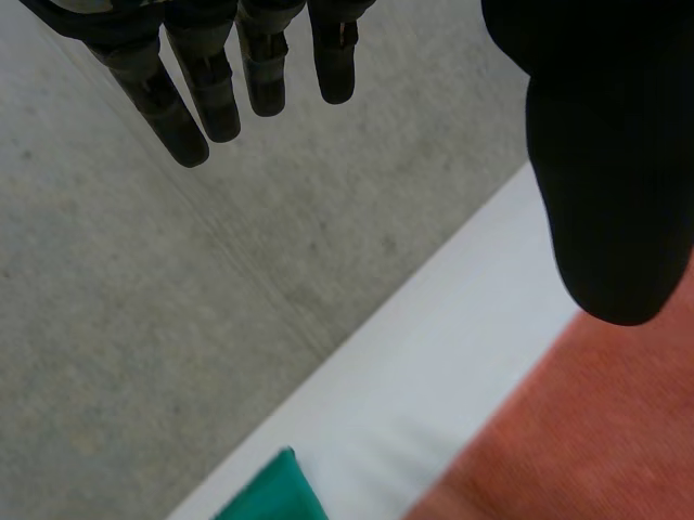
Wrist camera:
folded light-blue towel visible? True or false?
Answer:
False
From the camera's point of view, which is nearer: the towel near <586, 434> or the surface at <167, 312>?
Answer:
The towel near <586, 434>
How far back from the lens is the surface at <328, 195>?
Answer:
28.0 inches
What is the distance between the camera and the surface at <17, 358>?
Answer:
20.6 inches
